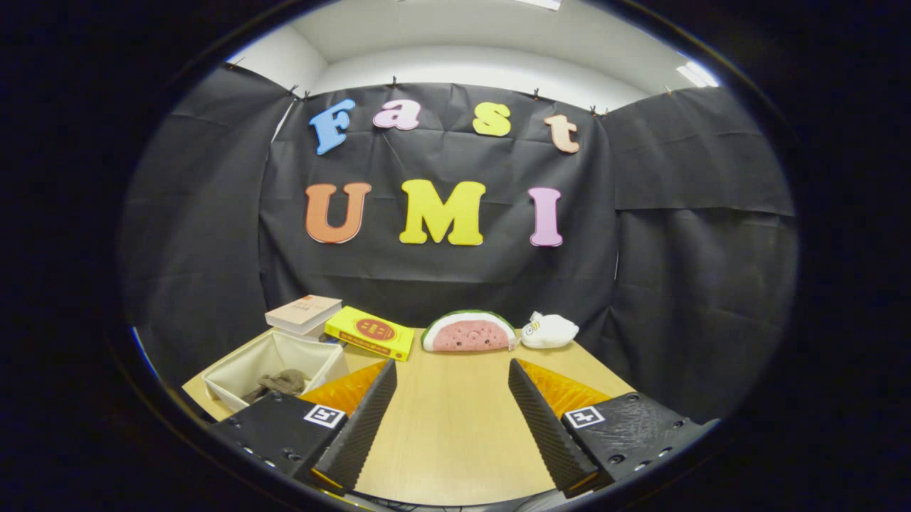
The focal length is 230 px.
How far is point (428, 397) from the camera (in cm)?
42.6
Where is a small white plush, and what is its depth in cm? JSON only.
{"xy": [551, 331], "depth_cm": 65.1}
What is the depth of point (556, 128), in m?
0.96
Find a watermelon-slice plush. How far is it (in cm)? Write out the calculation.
Pixel: (470, 329)
Edges: (425, 330), (514, 330)
Apparent span = 514 - 425 = 89 px
Real span ≈ 27.4 cm
Depth = focal length * real span / apparent span = 230 * 27.4 / 89 = 70.8 cm
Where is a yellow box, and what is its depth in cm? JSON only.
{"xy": [359, 328], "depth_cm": 61.6}
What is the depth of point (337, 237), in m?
0.93
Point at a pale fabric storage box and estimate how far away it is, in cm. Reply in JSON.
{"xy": [299, 353], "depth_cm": 34.9}
